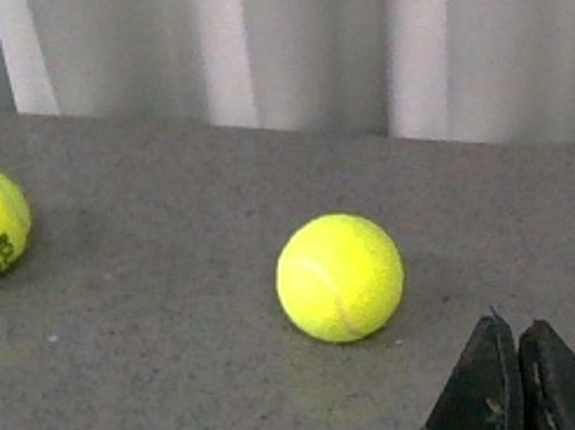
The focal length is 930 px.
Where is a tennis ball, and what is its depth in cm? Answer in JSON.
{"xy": [340, 276], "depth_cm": 47.6}
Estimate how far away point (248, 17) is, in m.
0.651
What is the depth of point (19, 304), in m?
0.530
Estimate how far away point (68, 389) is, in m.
0.476
